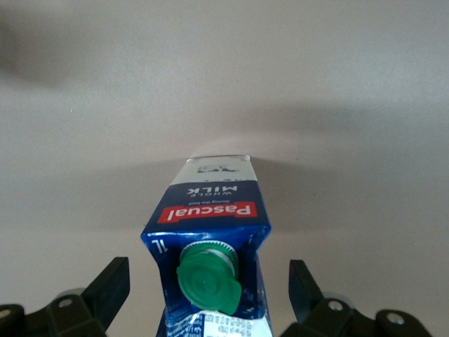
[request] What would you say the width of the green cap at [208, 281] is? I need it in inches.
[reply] around 1.2 inches
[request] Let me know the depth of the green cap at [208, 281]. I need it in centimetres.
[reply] around 13.4 centimetres
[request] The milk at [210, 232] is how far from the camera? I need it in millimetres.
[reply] around 143 millimetres
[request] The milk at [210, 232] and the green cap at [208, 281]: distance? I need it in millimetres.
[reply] around 24 millimetres
